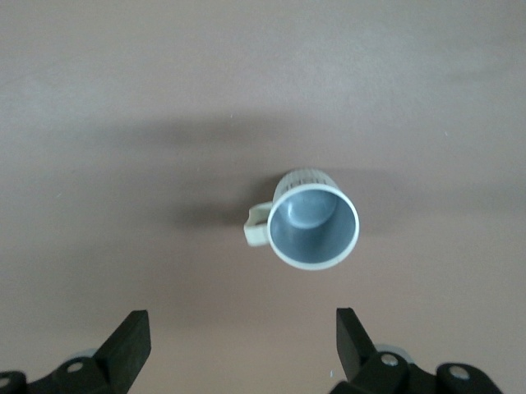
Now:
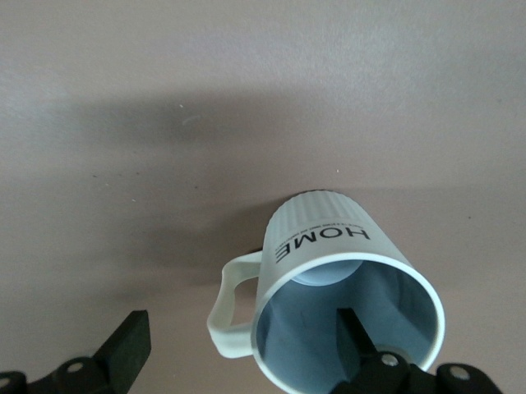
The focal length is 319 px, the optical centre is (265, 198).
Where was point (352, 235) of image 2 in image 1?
[319, 183]
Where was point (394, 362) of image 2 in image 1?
on the gripper
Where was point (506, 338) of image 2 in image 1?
[420, 268]
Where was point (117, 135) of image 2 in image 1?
[193, 131]
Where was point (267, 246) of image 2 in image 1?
[276, 193]
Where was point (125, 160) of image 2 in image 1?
[195, 145]
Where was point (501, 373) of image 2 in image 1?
[418, 292]
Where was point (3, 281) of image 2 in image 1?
[110, 218]
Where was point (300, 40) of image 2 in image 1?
[299, 84]
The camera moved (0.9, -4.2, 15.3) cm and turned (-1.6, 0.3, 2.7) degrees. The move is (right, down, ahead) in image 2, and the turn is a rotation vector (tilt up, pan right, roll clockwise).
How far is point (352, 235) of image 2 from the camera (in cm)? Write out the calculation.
In image 1: (319, 183)
Lens distortion: small
Corrected for the turn = (319, 183) rotated by (1.6, -0.3, -2.7) degrees = (316, 172)
Disparity in y = 172 − 235 = -63 px
Pixels from centre = 172 − 198 = -26 px
Depth = (focal length × move down − pixels from centre × move ahead) / disparity = (319 × (-4.2) − (-26) × 15.3) / (-63) = (-1339.8 − (-397.8)) / (-63) = -942 / (-63) = 15.0 cm
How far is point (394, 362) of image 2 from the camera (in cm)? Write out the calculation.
In image 1: it moves with the camera, so can't triangulate
Depth by eye ≈ 10.1 cm
